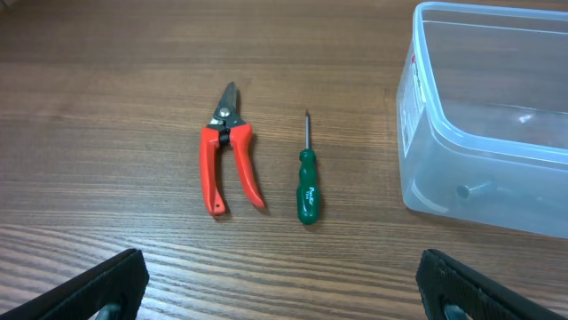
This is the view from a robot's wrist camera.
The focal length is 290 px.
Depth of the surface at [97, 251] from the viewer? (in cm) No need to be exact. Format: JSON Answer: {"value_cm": 22}
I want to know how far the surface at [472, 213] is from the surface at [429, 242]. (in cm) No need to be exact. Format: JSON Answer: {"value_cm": 4}
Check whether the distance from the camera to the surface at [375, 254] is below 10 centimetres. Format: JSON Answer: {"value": false}
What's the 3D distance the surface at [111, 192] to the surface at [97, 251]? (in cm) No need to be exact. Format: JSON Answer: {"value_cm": 5}
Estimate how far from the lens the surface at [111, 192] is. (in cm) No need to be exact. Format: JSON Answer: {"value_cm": 26}
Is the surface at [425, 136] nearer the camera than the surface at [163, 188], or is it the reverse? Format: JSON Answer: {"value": "surface at [425, 136]"}
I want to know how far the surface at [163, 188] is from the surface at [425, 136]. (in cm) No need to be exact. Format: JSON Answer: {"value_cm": 22}
